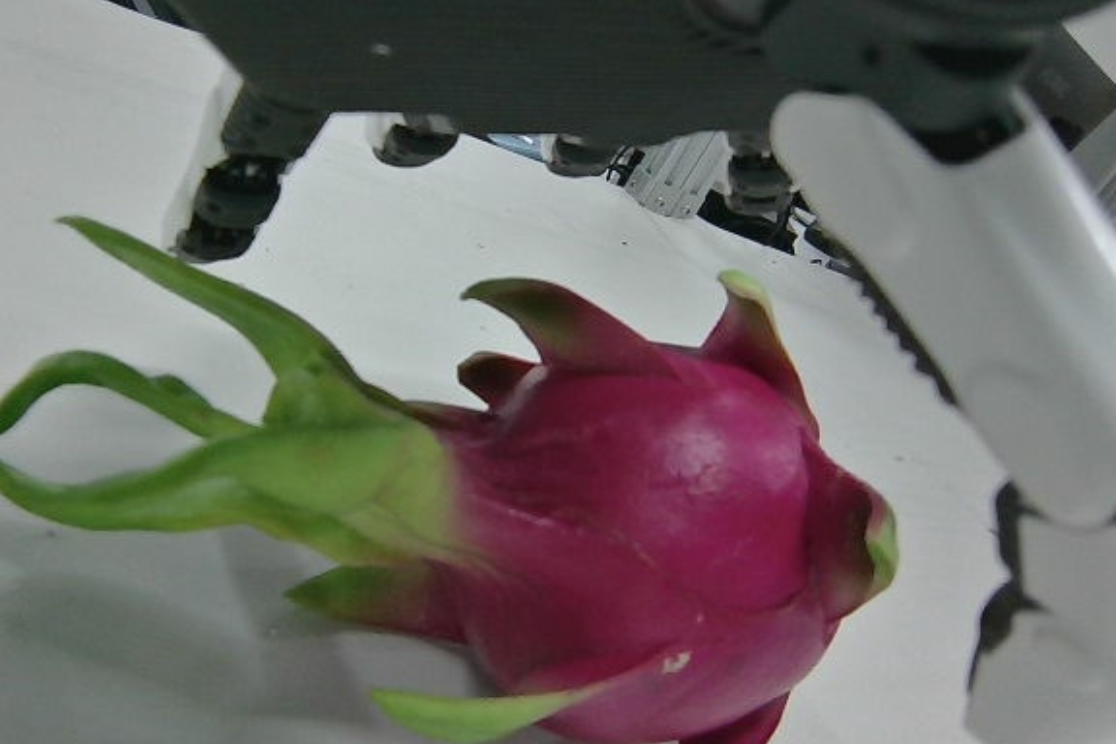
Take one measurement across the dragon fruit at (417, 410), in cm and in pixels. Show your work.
Physical span ≈ 18.0 cm
Edges: (82, 219), (828, 644)
Span in pixels = sqrt((828 - 82)^2 + (644 - 219)^2) = 859 px
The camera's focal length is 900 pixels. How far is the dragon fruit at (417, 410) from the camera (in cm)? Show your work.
Depth = focal length * physical span / span in pixels = 900 * 18.0 / 859 = 18.9 cm
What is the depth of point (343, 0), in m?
0.08
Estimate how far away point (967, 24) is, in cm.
6.8
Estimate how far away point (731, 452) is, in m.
0.20
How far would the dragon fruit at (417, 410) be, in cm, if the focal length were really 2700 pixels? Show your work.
Depth = focal length * physical span / span in pixels = 2700 * 18.0 / 859 = 56.6 cm
